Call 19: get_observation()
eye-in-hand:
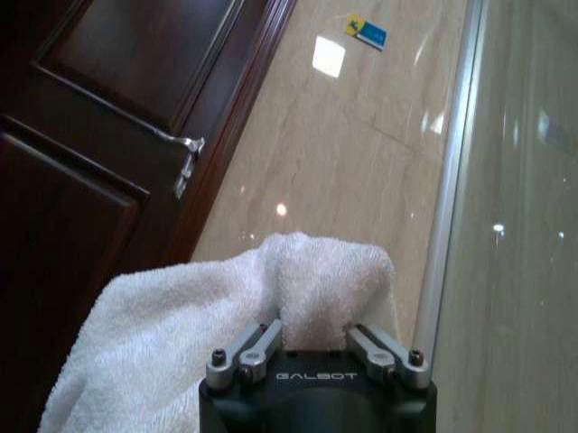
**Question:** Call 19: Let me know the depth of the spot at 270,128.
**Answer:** I'd say 760 mm.

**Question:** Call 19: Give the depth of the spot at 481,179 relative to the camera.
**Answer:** 768 mm from the camera.

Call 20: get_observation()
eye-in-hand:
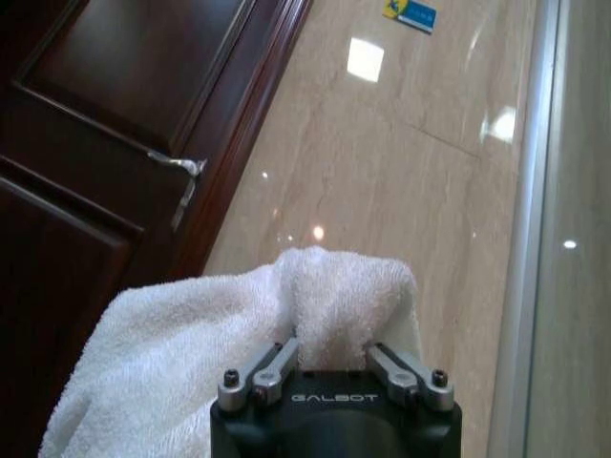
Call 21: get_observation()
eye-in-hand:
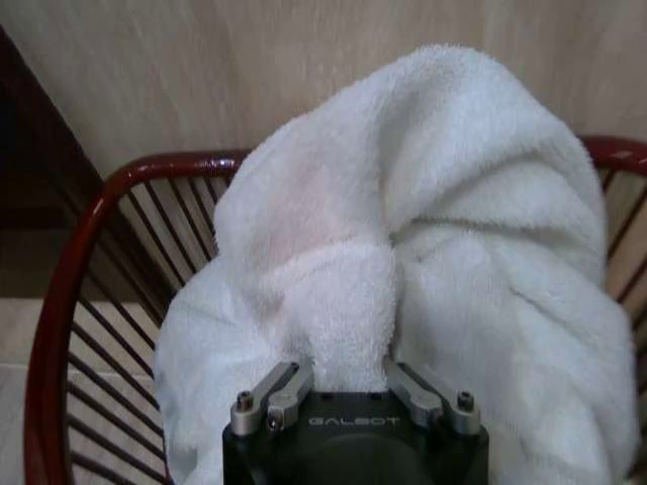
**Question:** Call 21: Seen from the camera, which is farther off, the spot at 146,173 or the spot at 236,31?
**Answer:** The spot at 146,173, it's more distant.

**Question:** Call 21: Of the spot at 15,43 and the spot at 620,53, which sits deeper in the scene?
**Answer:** It's the spot at 15,43.

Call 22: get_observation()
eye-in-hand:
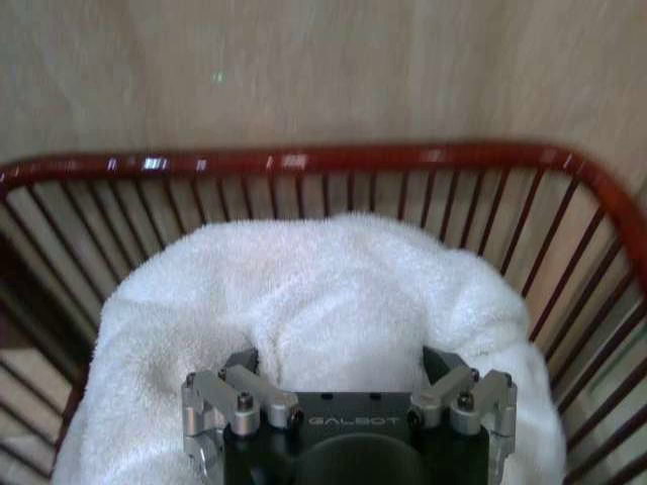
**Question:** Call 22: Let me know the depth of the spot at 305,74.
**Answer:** I'd estimate 225 mm.

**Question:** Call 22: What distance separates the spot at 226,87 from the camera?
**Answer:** Maybe 228 mm.

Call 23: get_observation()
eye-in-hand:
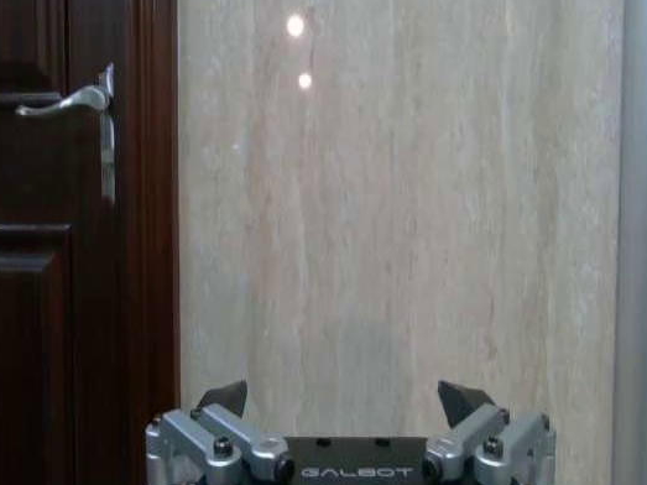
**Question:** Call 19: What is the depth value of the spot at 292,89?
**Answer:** About 804 mm.

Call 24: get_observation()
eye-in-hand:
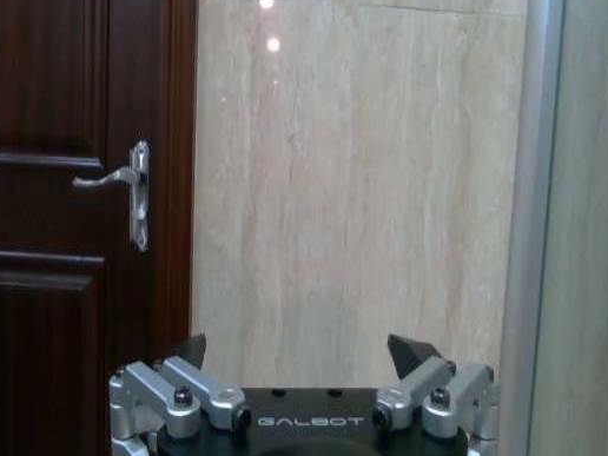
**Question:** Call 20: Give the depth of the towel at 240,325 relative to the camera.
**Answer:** 191 mm.

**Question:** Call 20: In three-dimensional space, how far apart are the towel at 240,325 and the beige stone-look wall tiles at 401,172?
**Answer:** Roughly 505 mm in a straight line.

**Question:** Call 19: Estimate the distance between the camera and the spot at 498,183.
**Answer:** About 776 mm from the camera.

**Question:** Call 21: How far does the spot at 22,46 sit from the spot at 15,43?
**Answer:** Approximately 4 mm.

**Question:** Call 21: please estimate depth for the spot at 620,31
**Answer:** Depth: 185 mm.

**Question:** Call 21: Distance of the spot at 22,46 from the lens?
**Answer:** Its depth is about 240 mm.

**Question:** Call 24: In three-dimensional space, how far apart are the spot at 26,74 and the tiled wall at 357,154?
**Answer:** They're about 616 mm apart.

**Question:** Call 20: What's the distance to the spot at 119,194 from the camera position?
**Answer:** Maybe 687 mm.

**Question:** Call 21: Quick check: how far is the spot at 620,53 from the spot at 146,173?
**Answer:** Looks like 330 mm.

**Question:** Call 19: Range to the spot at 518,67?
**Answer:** 889 mm from the camera.

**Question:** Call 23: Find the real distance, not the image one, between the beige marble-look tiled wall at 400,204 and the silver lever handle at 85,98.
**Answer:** Around 411 mm, point to point.

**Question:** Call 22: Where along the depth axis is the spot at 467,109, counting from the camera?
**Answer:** Estimated at 239 mm.

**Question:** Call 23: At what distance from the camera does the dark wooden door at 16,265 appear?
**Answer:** 563 mm, roughly.

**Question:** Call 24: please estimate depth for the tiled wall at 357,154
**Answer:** Roughly 615 mm.

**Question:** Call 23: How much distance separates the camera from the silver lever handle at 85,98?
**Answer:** About 514 mm.

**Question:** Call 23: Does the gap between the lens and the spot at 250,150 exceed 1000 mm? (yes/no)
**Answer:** No

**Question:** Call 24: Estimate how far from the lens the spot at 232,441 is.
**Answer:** It's roughly 122 mm from the lens.

